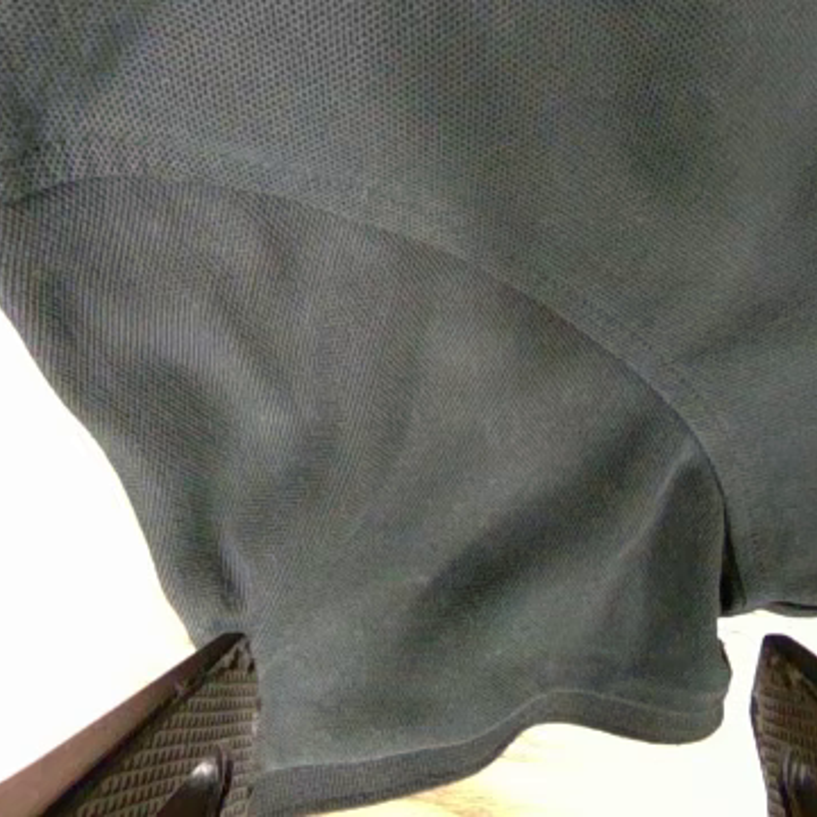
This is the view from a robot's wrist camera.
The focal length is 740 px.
Find the left/right offset of the sleeve seen at (464,455) relative to the tips of the gripper. Report lengths in millimetres.
Answer:
Left by 9 millimetres.
what's the forward distance to the sleeve seen at (464,455) from the fingertips along the gripper's axis
A: 284 millimetres
B: 140 millimetres
C: 69 millimetres
Answer:
C: 69 millimetres
